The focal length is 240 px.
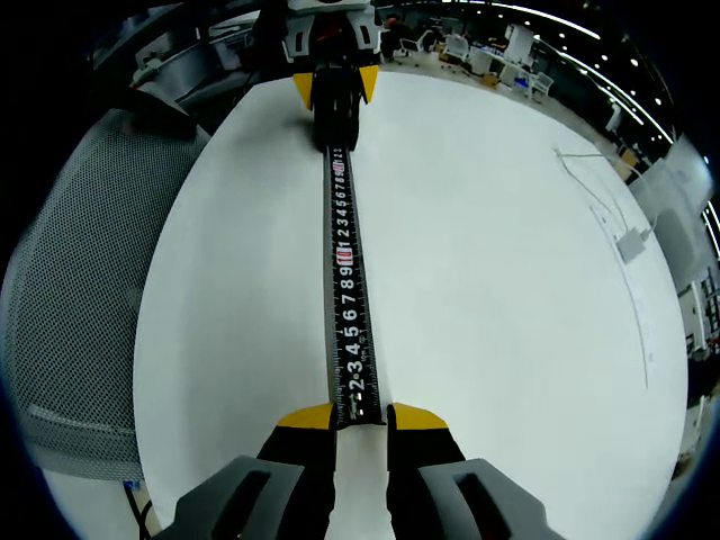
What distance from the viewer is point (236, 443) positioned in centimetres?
11.0

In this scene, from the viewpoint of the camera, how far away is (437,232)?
0.565ft

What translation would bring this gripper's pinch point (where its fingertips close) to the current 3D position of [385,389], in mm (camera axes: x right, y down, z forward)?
(10, -1, 4)

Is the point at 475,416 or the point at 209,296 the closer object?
the point at 475,416

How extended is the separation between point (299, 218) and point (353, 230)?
0.044 meters

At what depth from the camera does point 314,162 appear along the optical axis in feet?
0.656

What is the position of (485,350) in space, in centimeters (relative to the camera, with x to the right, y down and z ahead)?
(8.2, 4.3, 13.9)

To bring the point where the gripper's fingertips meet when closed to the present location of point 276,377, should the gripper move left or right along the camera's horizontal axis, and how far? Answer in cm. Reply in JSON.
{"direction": "left", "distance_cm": 5.5}

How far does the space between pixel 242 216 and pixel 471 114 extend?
34.4cm

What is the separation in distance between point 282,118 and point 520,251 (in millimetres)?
310

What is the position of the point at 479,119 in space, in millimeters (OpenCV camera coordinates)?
(174, -244, 257)

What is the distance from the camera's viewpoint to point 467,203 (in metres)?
0.186

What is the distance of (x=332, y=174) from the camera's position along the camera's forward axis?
0.186 m

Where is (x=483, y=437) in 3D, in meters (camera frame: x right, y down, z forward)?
(0.078, 0.098, 0.116)

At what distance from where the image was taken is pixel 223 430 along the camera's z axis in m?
0.113

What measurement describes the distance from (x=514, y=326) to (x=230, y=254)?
218mm

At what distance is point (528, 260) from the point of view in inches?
6.56

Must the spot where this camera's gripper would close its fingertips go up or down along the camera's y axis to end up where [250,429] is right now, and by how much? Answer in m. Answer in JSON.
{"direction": "down", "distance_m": 0.026}

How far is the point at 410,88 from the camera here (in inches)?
11.23

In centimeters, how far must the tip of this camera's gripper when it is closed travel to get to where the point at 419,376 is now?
3.2

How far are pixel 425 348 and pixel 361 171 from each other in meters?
0.156

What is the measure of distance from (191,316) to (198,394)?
0.184 ft

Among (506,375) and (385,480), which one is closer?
(385,480)

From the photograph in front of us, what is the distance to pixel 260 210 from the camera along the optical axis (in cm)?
17.7
